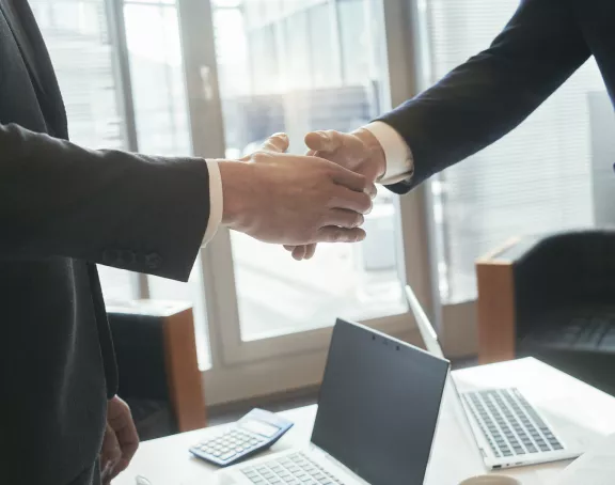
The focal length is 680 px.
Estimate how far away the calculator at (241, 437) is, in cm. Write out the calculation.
Edge pixels: (189, 451), (293, 423)
Actual size ≈ 19.9 cm
Apparent size = √((293 - 189)² + (451 - 423)²) = 108 px
Depth = focal length · actual size / apparent size = 680 · 19.9 / 108 = 125.3 cm
